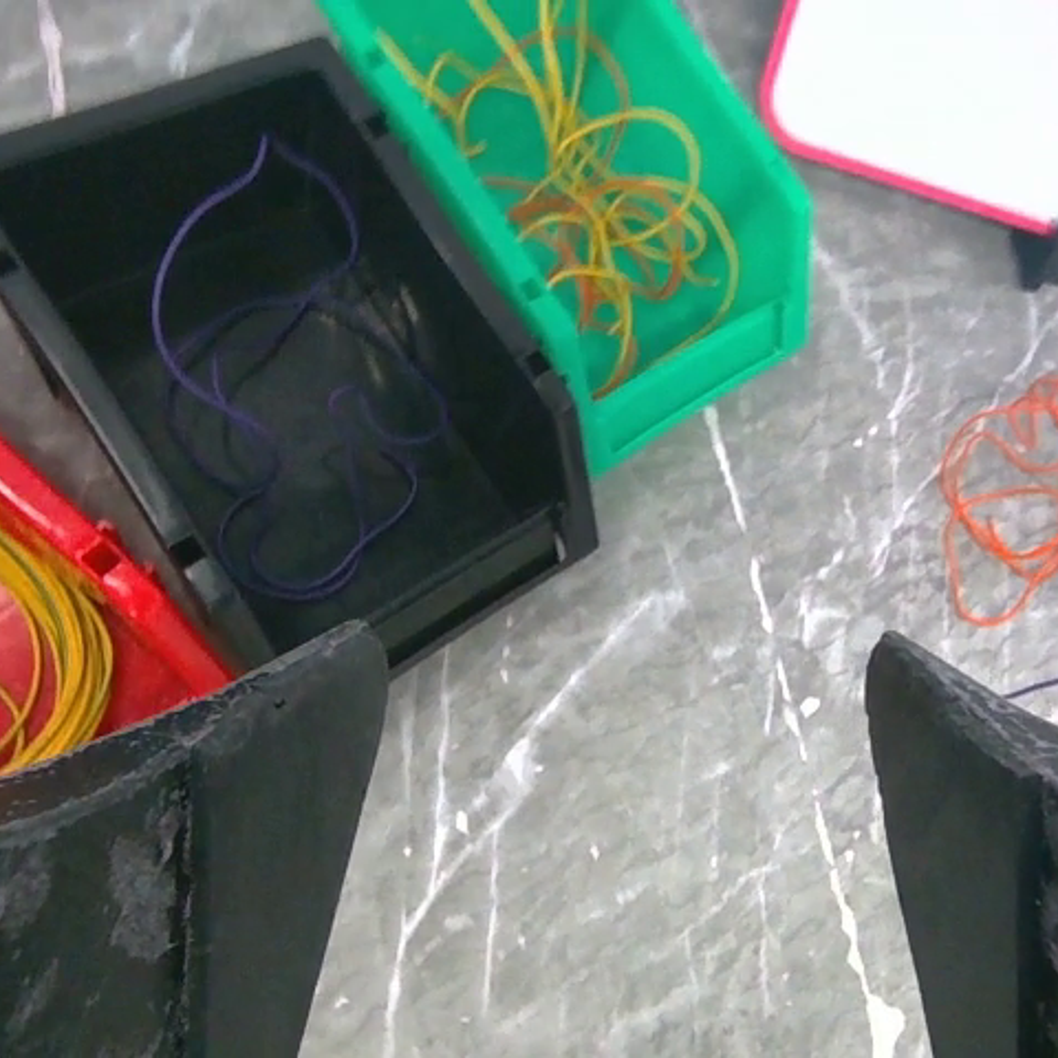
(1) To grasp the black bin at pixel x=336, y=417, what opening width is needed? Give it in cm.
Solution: 12 centimetres
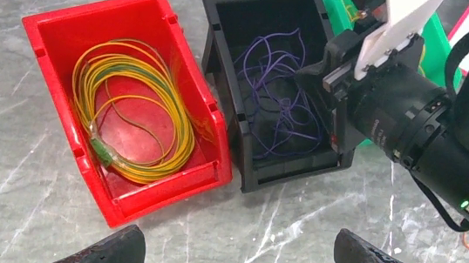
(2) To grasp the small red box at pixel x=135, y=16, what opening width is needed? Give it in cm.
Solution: 12 centimetres
